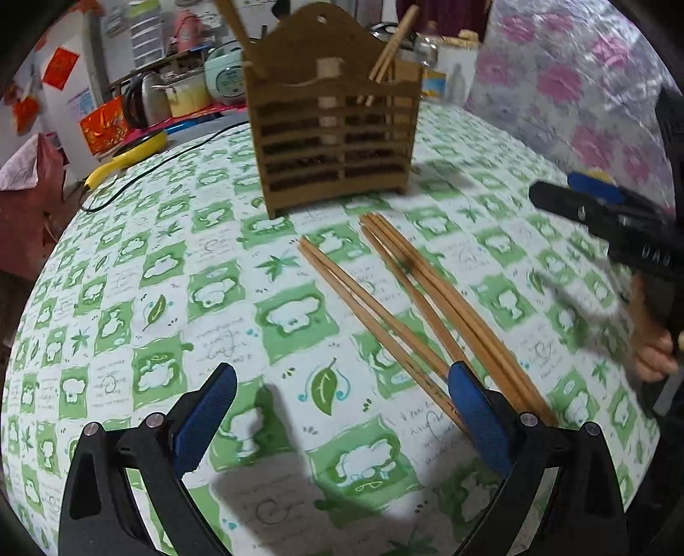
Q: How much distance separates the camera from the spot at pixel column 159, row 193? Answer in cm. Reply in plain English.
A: Somewhere near 26 cm.
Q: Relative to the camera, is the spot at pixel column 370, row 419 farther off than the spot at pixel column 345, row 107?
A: no
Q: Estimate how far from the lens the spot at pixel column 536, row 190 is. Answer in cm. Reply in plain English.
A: It's about 11 cm away.
